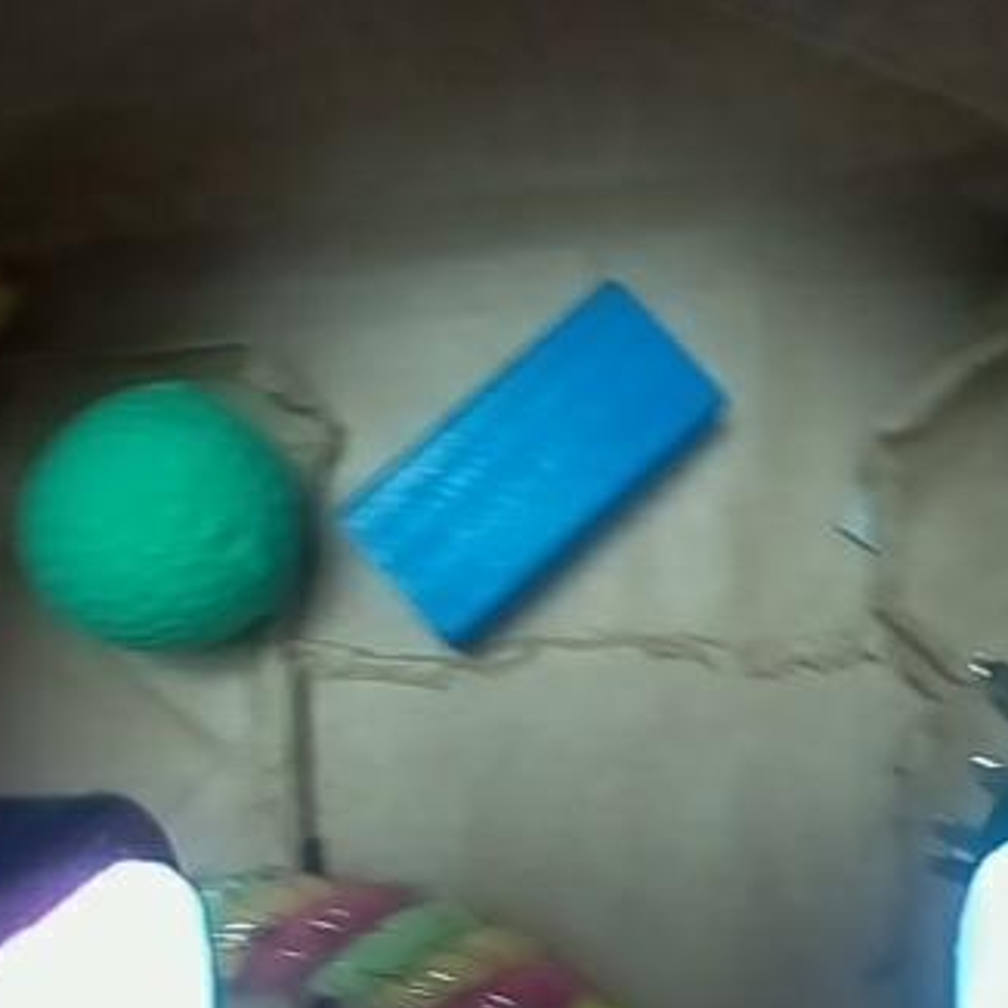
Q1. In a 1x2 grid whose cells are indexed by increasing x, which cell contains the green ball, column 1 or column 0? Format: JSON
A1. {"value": "column 0"}

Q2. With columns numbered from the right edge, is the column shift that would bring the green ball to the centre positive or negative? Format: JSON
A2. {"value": "negative"}

